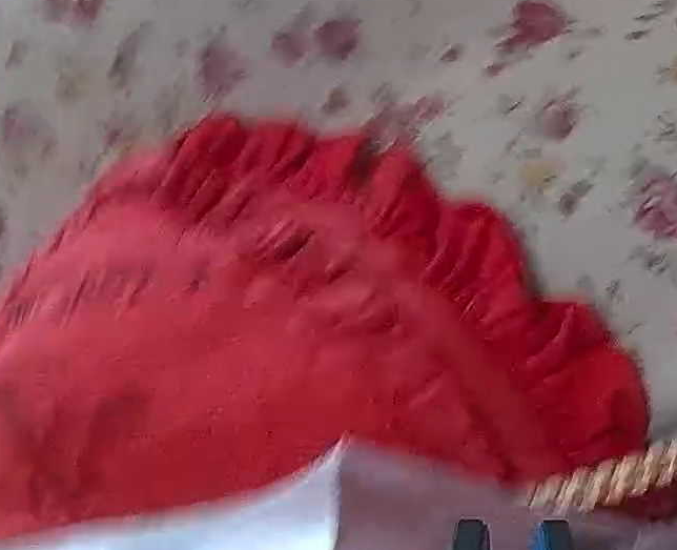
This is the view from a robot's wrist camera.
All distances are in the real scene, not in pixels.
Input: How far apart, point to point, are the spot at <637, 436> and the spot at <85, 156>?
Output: 327 millimeters
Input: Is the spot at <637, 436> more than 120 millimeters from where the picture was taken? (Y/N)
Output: Y
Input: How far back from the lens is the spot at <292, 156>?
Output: 289 millimeters
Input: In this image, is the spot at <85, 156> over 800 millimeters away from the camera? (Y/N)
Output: N
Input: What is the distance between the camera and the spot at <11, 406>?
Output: 248 millimeters
